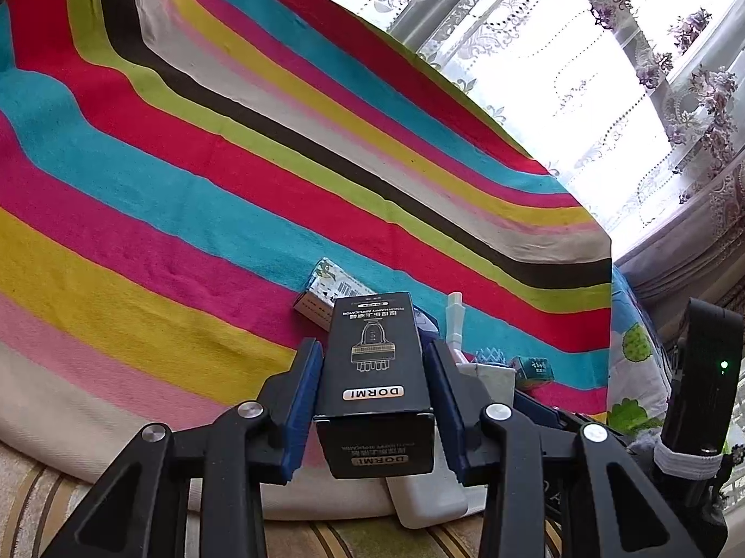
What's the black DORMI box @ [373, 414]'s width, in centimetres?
around 3.4 cm
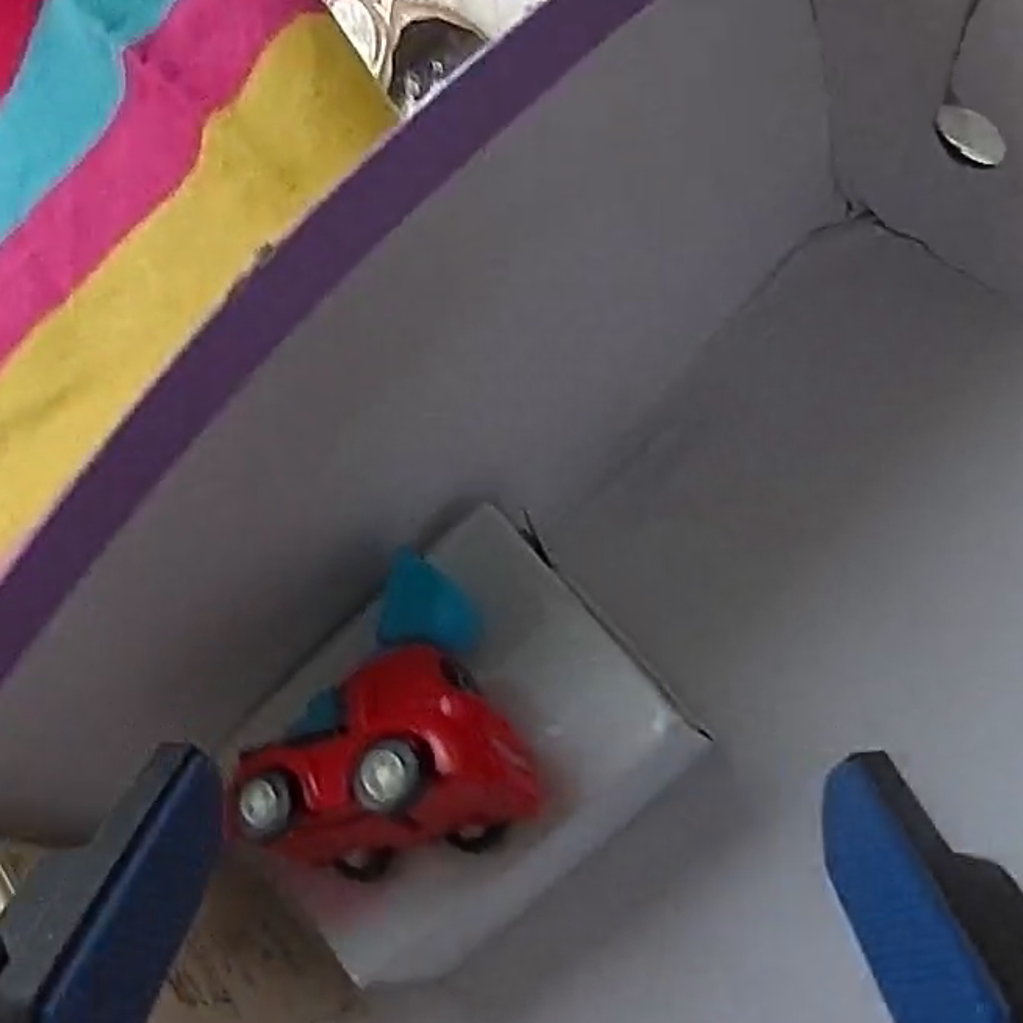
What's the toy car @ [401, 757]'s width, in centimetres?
around 3.3 cm
